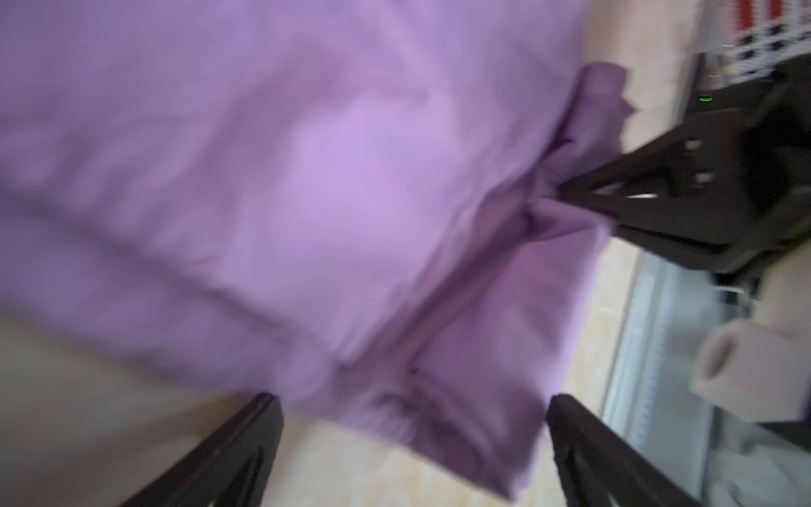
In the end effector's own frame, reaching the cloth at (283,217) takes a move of 1.4 in to the left, 2.4 in up and 0.5 in forward.
